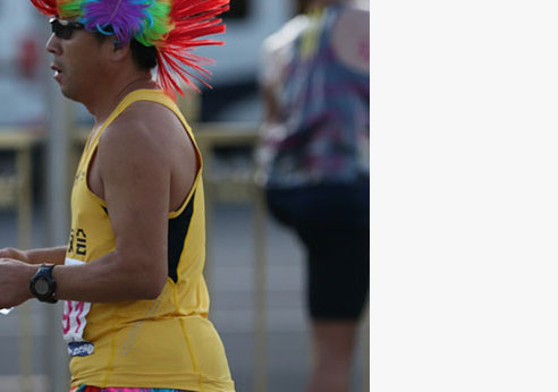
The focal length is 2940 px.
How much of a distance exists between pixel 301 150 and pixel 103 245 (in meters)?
4.25

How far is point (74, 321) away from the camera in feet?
21.8

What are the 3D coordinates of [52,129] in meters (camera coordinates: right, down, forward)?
(-0.82, -0.24, 10.64)

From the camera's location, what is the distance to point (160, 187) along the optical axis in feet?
20.7

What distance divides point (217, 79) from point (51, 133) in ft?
84.5

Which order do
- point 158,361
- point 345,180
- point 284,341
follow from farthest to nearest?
point 284,341 → point 345,180 → point 158,361

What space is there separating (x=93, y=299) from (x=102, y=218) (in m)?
0.24

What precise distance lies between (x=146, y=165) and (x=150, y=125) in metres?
0.12

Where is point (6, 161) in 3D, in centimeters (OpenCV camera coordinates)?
(-127, -16, 1364)

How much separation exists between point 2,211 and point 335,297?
342 centimetres

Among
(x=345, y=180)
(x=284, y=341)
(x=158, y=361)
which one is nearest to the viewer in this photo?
(x=158, y=361)

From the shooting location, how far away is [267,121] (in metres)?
11.1

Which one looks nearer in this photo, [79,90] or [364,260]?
[79,90]

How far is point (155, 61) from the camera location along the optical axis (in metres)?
6.75

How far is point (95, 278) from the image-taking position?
6.33 metres

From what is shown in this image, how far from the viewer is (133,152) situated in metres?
6.31

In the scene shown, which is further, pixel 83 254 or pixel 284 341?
pixel 284 341

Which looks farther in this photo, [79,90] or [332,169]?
[332,169]

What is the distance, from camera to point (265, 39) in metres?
37.1

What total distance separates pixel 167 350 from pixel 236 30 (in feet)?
101

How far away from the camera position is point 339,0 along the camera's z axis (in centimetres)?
1074

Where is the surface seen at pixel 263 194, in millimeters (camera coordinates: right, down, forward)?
(-62, -7, 11918)

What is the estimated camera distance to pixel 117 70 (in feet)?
21.8
